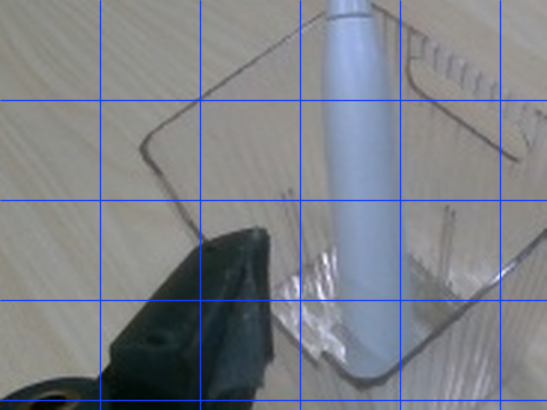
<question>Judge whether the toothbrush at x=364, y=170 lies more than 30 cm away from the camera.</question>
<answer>Nope</answer>
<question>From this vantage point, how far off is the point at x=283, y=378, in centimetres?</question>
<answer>About 26.3 cm</answer>
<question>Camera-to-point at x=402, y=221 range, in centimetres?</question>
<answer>About 21.1 cm</answer>
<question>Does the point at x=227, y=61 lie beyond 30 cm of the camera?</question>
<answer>Yep</answer>
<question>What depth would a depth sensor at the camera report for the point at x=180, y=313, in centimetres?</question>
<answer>About 7.7 cm</answer>
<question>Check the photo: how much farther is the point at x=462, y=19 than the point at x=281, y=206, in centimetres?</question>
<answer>About 13.1 cm</answer>
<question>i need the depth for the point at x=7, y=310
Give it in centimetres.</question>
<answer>About 30.8 cm</answer>
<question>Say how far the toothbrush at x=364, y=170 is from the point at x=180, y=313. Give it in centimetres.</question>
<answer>About 13.7 cm</answer>
